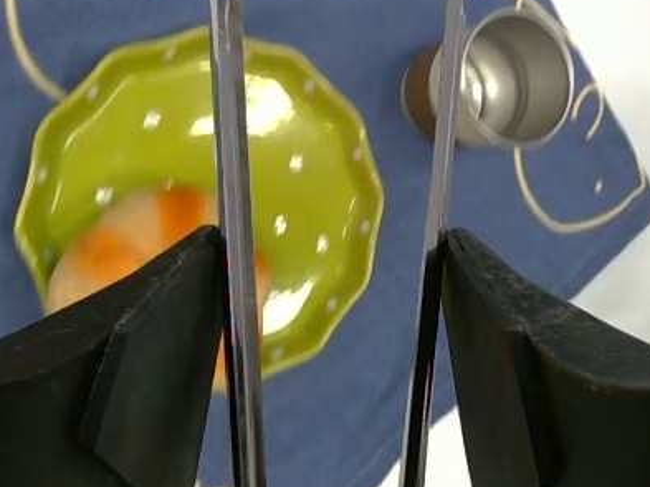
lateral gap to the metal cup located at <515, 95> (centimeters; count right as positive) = 10.5
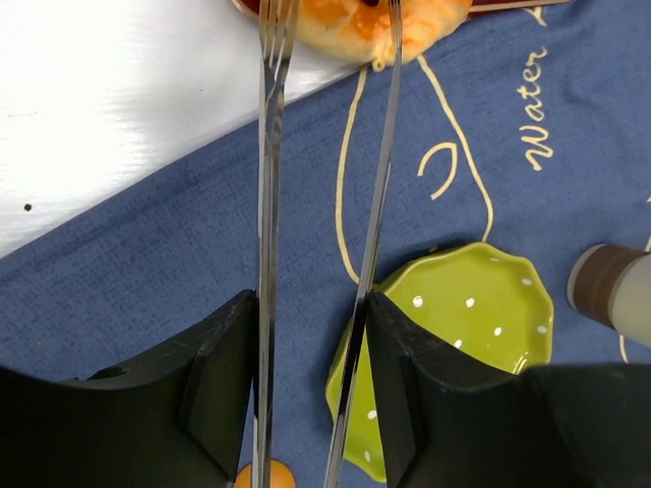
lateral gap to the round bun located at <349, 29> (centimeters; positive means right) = 1.6
